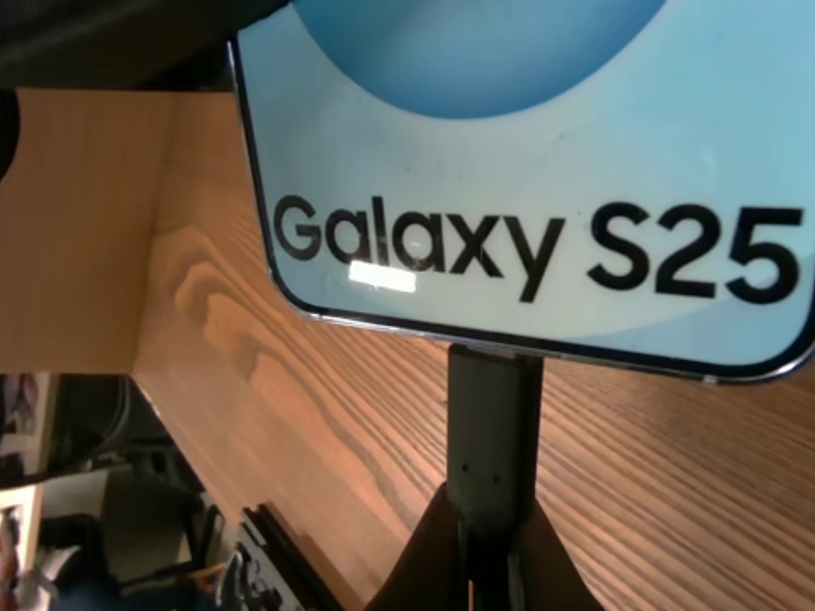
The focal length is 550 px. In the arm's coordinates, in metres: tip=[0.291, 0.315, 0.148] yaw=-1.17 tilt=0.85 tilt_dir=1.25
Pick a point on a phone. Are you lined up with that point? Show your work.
Phone: pixel (544, 172)
Where the gripper would land if lowered straight down: (752, 423)
Offset right in the picture ≈ 0.032 m, after correcting for the viewing angle (in raw pixels, the point is left of the landing spot)
Offset up in the picture ≈ 0.045 m
Picture right, in the arm's axes = (cos(yaw), sin(yaw)) = (cos(-1.17), sin(-1.17)) = (0.390, -0.921)
Picture up, in the arm's axes = (-sin(yaw), cos(yaw)) = (0.921, 0.390)
Move = offset right * picture right + offset up * picture up = 0.032 * (0.390, -0.921) + 0.045 * (0.921, 0.390) = (0.054, -0.012) m
Goal = tip + move = (0.291, 0.315) + (0.054, -0.012) = (0.345, 0.303) m
Length of the move = sqrt(0.054^2 + (-0.012)^2) = 0.055 m
Lined up (within 0.02 m)? 0.055 >= 0.02, so no
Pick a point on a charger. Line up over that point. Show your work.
Charger: pixel (493, 418)
Where the gripper would land if lowered straight down: (752, 423)
Offset right in the picture ≈ 0.015 m, after correcting for the viewing angle (in raw pixels, the point is left of the landing spot)
Offset up in the picture ≈ 0.018 m
Picture right, in the arm's axes = (cos(yaw), sin(yaw)) = (cos(-1.17), sin(-1.17)) = (0.390, -0.921)
Picture up, in the arm's axes = (-sin(yaw), cos(yaw)) = (0.921, 0.390)
Move = offset right * picture right + offset up * picture up = 0.015 * (0.390, -0.921) + 0.018 * (0.921, 0.390) = (0.022, -0.007) m
Goal = tip + move = (0.291, 0.315) + (0.022, -0.007) = (0.313, 0.308) m
Length of the move = sqrt(0.022^2 + (-0.007)^2) = 0.023 m
Lined up already (within 0.02 m)? 0.023 >= 0.02, so no
